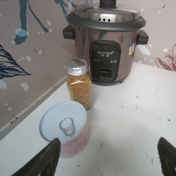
What's the range from the camera to the pull-tab tin at (64, 126)?
A: 11.9 in B: 3.7 in C: 6.7 in
C
Which is closer: the point at (100, 75), the point at (157, 26)?
A: the point at (157, 26) B: the point at (100, 75)
B
Work out whether the point at (150, 16) or the point at (137, 150) is the more distant one.
A: the point at (150, 16) B: the point at (137, 150)
A
